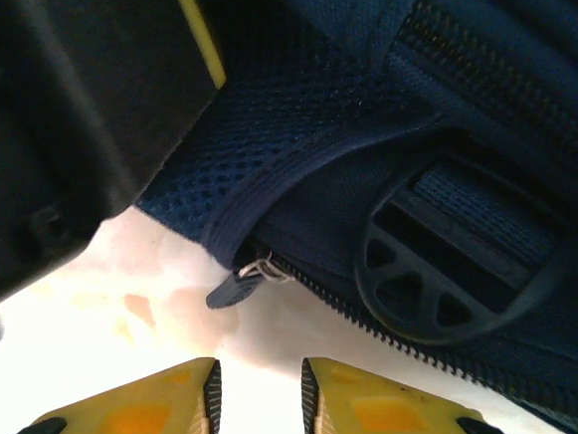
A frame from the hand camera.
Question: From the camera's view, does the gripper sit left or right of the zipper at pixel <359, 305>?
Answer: Left.

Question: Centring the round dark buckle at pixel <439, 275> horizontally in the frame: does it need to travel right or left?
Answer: Left.

